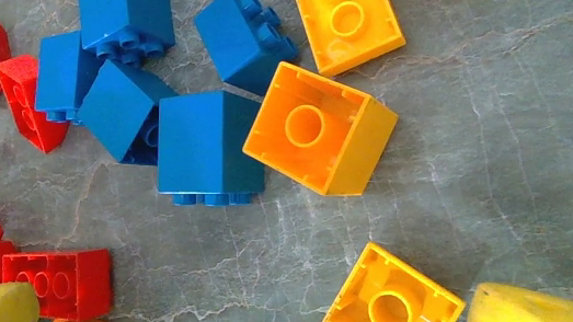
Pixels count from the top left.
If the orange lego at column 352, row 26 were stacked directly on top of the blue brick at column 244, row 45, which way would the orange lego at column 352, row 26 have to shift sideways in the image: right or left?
left

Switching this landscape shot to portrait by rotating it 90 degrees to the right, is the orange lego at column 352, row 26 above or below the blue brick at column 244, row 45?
below

